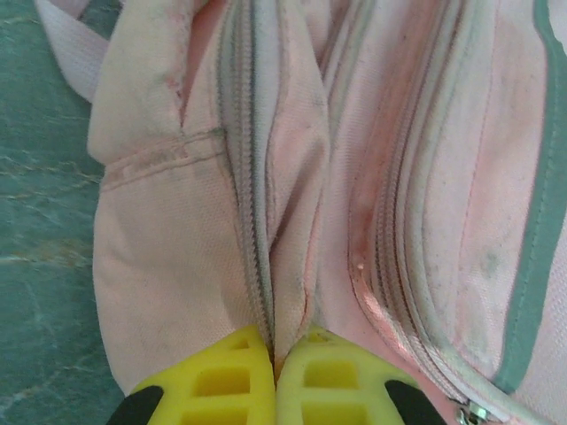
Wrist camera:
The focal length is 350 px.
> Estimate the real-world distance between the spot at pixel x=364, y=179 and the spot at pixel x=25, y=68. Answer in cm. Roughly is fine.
14
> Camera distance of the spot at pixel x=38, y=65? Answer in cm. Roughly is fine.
14
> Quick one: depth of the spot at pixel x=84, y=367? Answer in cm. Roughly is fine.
13
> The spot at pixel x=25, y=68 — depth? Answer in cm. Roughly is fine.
14
